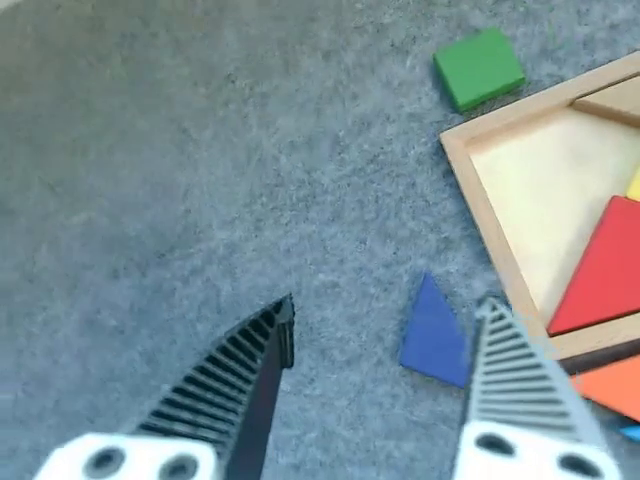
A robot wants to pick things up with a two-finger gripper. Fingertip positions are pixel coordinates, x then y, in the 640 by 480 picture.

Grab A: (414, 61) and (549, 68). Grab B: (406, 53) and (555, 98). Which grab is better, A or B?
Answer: A

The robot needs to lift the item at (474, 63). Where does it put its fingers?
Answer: [[424, 96], [533, 47]]

